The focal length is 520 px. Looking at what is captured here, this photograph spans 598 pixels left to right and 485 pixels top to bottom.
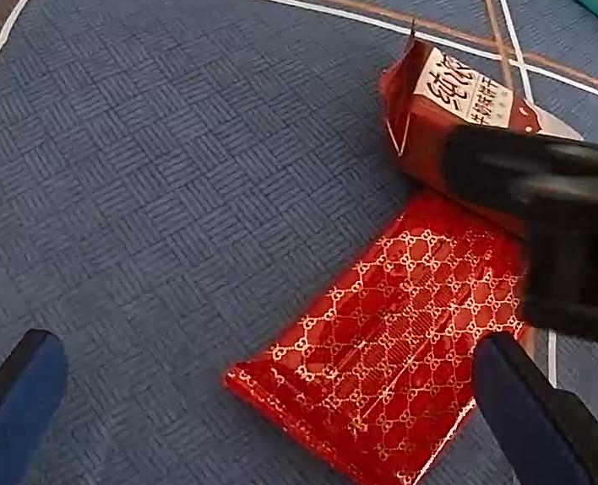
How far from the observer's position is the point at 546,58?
210 millimetres

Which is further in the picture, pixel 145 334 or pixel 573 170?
pixel 145 334

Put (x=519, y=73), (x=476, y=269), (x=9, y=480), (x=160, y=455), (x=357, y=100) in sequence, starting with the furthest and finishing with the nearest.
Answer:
(x=519, y=73) > (x=357, y=100) > (x=476, y=269) > (x=160, y=455) > (x=9, y=480)

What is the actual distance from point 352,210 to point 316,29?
2.91 inches

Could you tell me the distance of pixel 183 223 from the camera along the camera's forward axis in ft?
0.47

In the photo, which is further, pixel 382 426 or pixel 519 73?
pixel 519 73

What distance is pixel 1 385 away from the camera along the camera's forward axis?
8.2 centimetres

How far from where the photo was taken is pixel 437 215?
6.14 inches

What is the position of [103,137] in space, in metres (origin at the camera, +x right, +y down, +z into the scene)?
(-0.059, -0.031, 0.148)

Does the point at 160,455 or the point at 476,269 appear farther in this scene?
the point at 476,269

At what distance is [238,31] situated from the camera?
0.569 feet

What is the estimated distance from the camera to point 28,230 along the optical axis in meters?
0.13

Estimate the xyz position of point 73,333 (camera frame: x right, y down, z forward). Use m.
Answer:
(-0.059, 0.025, 0.127)

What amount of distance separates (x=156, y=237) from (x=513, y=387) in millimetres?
100

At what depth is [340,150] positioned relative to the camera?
0.17m

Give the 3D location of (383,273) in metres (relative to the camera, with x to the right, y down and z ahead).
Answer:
(0.024, 0.009, 0.144)

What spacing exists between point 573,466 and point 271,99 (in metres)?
0.14

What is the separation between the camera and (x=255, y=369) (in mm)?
127

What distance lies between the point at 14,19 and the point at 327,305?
0.15 m

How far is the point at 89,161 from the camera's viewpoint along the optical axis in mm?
144

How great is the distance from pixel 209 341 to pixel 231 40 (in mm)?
104

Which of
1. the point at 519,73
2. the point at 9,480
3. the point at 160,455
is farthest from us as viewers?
the point at 519,73

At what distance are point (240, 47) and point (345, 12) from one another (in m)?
0.05
